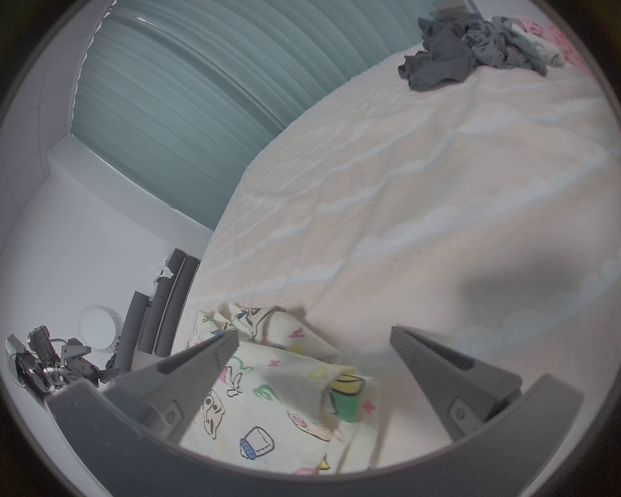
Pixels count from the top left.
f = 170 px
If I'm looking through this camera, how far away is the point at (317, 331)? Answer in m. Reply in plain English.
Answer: Measured from the camera, the point at (317, 331) is 0.12 m away.
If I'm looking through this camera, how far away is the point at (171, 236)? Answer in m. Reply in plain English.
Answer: Measured from the camera, the point at (171, 236) is 1.66 m away.
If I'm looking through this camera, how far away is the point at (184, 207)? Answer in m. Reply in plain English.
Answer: Measured from the camera, the point at (184, 207) is 1.75 m away.
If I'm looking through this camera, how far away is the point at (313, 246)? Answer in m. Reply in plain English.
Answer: Measured from the camera, the point at (313, 246) is 0.18 m away.
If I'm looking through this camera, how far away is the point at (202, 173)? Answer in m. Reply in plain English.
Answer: Measured from the camera, the point at (202, 173) is 1.45 m away.
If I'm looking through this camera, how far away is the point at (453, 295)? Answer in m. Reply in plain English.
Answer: Measured from the camera, the point at (453, 295) is 0.07 m away.
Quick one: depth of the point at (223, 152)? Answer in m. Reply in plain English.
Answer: From where the picture was taken, the point at (223, 152) is about 1.31 m away.
